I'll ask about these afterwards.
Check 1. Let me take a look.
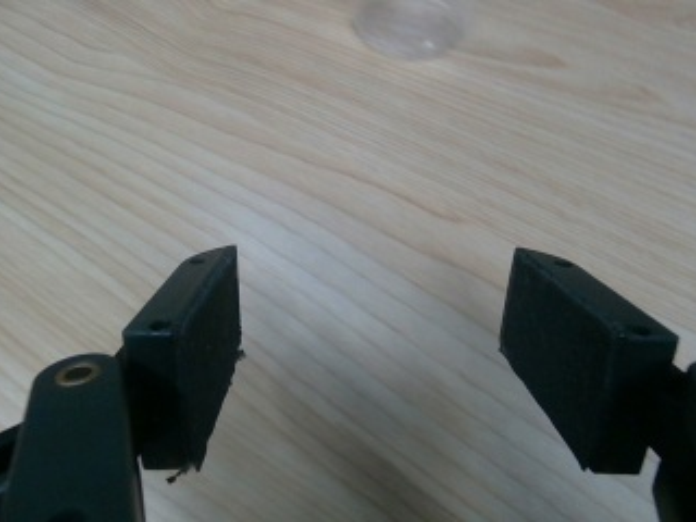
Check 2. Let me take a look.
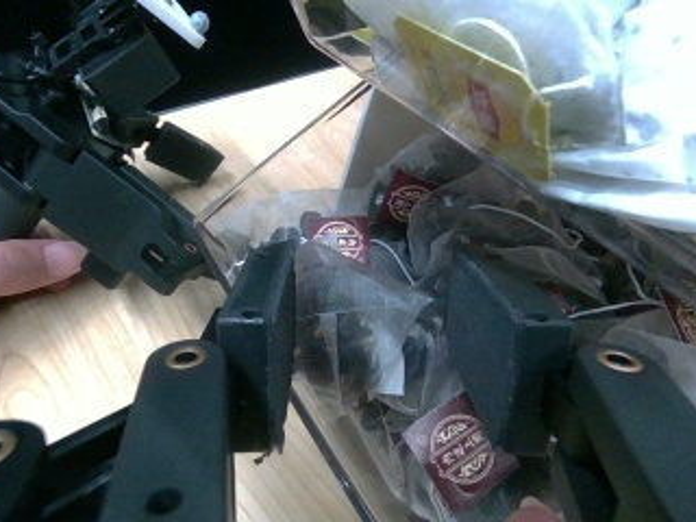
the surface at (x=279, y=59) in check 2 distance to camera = 37.7 cm
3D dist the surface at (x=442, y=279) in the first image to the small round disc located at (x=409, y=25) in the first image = 12.3 cm
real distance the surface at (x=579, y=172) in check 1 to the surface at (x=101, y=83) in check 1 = 18.1 cm
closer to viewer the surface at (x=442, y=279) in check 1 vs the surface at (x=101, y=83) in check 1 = the surface at (x=442, y=279) in check 1
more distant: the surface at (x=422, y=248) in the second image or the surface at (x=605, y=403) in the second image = the surface at (x=422, y=248) in the second image
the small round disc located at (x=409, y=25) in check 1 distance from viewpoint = 20.3 cm
